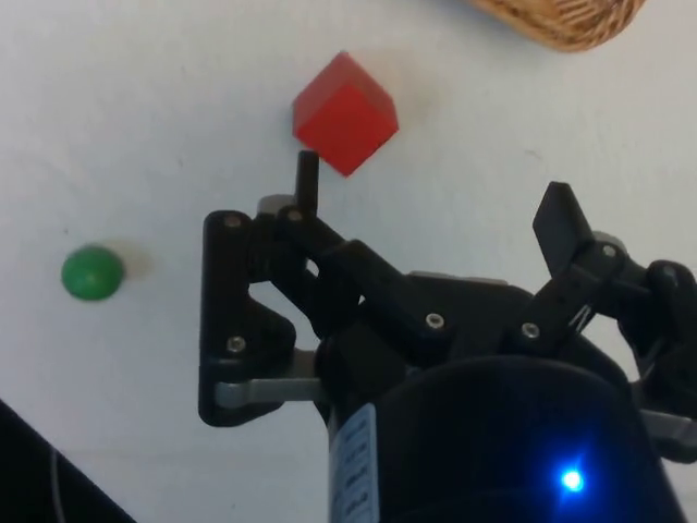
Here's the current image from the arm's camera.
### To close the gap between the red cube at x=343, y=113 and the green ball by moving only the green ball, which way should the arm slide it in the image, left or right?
right

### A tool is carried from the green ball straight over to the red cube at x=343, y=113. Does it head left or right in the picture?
right

